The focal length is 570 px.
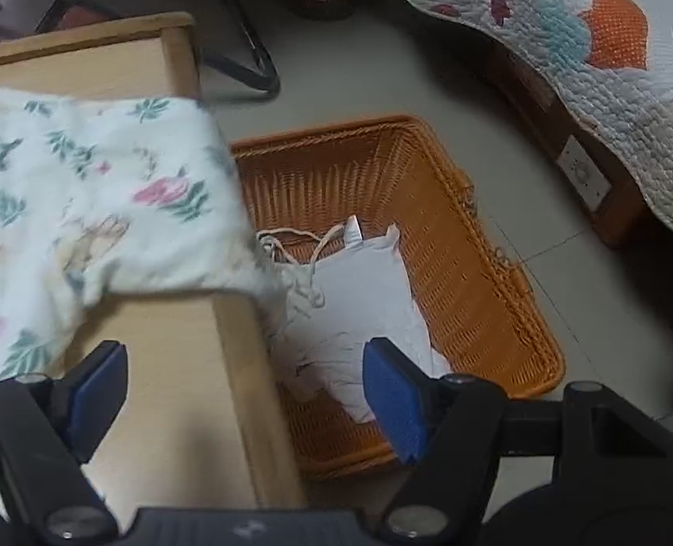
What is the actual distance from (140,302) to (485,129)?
0.882 meters

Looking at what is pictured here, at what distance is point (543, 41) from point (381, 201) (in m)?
0.310

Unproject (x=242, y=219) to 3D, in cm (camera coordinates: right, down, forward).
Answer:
(-4.2, -2.4, 25.7)

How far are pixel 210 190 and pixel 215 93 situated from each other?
2.538 ft

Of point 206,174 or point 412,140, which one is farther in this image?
point 412,140

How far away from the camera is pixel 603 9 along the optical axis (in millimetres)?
578

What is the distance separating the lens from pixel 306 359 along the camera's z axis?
70.1 centimetres

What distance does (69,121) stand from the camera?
0.265 meters

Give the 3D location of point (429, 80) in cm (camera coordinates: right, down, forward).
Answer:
(18.4, -36.0, 105.1)

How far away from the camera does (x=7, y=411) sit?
0.074 meters

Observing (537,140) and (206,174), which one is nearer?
(206,174)

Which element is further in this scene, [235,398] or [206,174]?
[206,174]

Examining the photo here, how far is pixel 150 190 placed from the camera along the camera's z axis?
0.250 m

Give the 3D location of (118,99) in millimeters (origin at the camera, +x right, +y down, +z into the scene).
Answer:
(-120, -96, 294)

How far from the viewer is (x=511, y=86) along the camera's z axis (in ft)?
3.331

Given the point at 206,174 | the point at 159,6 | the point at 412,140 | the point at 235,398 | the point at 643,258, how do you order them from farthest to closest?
1. the point at 159,6
2. the point at 643,258
3. the point at 412,140
4. the point at 206,174
5. the point at 235,398

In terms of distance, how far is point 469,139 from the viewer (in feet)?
3.198

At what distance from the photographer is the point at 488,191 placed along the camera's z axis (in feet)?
3.002

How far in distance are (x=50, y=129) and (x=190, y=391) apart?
15.8 cm

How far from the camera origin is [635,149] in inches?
23.80

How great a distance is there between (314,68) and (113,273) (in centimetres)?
90.0

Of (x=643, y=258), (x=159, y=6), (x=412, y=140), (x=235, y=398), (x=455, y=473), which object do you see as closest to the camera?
(x=455, y=473)

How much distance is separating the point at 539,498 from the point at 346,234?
74.5 centimetres
